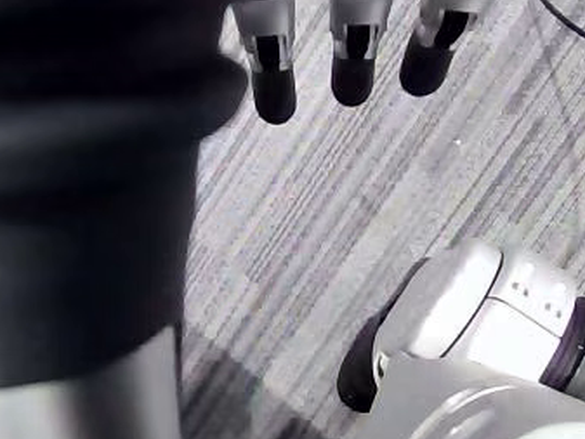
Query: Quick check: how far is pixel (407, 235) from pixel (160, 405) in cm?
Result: 51.8
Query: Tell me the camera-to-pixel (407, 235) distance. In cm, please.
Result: 57.0
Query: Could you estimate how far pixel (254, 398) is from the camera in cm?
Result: 61.9
